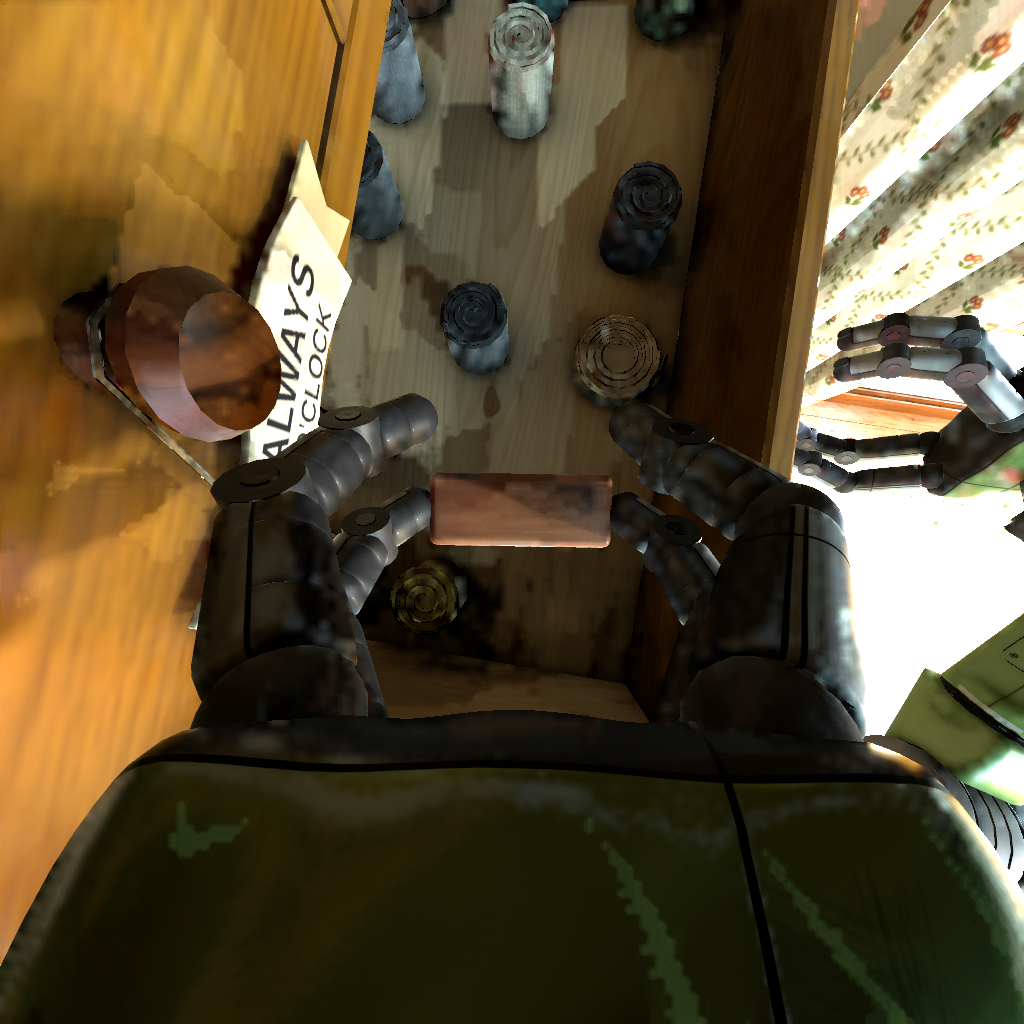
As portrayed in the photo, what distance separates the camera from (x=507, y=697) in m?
0.297

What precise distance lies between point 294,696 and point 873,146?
2.958ft

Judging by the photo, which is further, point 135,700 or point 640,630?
point 640,630

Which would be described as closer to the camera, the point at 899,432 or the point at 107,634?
the point at 107,634

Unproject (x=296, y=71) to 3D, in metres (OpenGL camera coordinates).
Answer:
(-0.091, 0.186, -0.155)

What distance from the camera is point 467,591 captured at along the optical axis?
365 millimetres

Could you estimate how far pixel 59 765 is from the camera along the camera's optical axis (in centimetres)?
10.9

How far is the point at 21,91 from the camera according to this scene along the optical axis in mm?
81

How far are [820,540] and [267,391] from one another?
0.474ft

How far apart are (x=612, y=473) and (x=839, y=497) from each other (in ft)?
5.483

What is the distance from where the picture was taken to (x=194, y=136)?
11.8 centimetres

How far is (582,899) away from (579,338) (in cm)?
37.9

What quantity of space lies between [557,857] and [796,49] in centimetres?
43.2

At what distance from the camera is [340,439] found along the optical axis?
93 millimetres

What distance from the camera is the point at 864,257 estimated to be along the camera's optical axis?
2.247 feet

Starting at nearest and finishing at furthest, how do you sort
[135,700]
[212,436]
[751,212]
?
1. [212,436]
2. [135,700]
3. [751,212]

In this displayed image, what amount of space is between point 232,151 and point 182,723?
22.0 centimetres

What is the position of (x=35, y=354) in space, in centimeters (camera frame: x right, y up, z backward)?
(-11.6, 3.8, -9.0)

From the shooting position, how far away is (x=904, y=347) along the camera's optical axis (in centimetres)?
23.6

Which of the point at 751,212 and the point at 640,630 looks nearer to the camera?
the point at 751,212

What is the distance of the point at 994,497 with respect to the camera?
148.7 centimetres

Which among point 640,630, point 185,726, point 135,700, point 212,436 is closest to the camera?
point 212,436

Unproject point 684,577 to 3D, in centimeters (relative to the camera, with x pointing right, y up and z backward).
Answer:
(5.1, -1.9, -10.9)
